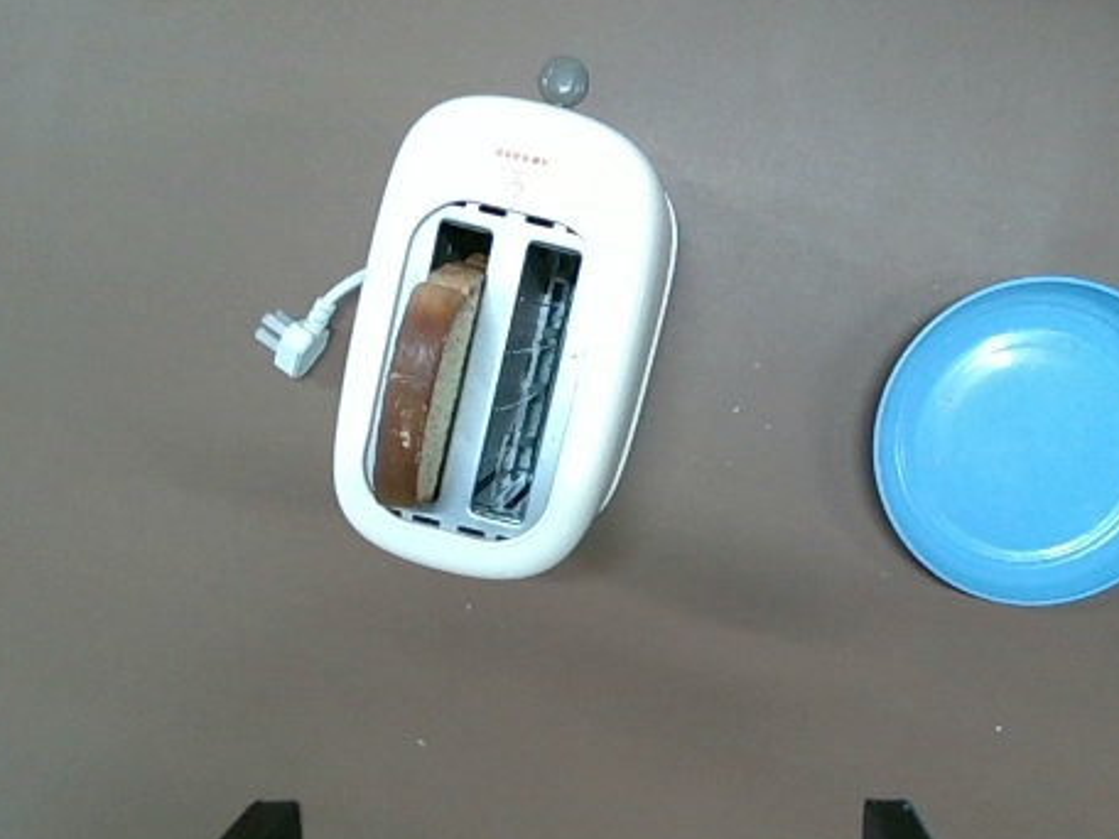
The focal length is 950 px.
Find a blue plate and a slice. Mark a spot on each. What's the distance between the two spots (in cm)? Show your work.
Blue plate: pixel (1044, 428), depth ≈ 57.8 cm
Slice: pixel (445, 305), depth ≈ 38.5 cm
Gap across the image ≈ 32.6 cm
Depth gap = 57.8 - 38.5 = 19.3 cm
Total distance = √(gap across the image² + depth gap²) = √(32.6² + 19.3²) = 37.9 cm
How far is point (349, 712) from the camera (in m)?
0.636
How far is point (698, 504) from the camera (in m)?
0.604
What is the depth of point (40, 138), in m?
0.589
